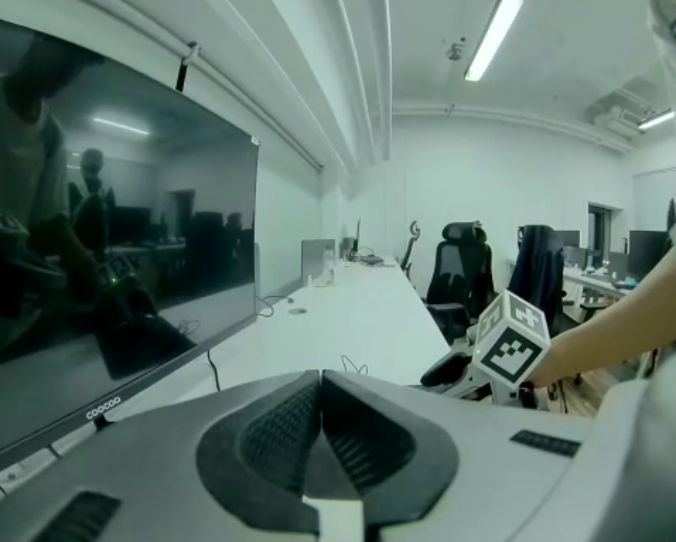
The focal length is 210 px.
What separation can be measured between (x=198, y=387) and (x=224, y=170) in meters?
0.39

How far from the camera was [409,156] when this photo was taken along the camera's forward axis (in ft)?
9.03

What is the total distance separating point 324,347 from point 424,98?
11.527 ft

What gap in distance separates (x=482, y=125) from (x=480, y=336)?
12.063ft

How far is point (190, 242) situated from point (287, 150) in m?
1.46

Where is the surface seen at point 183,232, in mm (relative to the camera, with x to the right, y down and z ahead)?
(-196, -48, 229)

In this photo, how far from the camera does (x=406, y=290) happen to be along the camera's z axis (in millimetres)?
1130

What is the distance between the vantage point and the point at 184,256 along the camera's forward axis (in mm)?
236

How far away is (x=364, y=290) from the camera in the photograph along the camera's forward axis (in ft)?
3.58

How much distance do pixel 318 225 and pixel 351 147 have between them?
39.29 inches

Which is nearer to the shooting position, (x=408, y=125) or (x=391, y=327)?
(x=391, y=327)

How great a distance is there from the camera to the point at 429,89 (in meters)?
2.40

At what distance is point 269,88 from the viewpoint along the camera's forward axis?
846 millimetres

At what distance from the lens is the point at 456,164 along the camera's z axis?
2.64 metres

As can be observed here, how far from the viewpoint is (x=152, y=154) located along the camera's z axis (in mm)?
167

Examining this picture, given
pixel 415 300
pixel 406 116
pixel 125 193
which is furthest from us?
pixel 406 116

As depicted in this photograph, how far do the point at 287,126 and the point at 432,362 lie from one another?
155.2 centimetres

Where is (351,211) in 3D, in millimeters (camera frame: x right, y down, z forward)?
(200, -850, 2999)

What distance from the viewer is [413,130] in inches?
105.36

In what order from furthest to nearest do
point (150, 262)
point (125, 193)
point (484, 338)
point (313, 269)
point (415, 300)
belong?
1. point (313, 269)
2. point (415, 300)
3. point (484, 338)
4. point (150, 262)
5. point (125, 193)

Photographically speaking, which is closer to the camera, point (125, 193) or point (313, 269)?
point (125, 193)

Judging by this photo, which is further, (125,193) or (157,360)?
(157,360)

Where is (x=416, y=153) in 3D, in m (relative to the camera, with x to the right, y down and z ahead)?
(1.133, -1.644, 2.727)
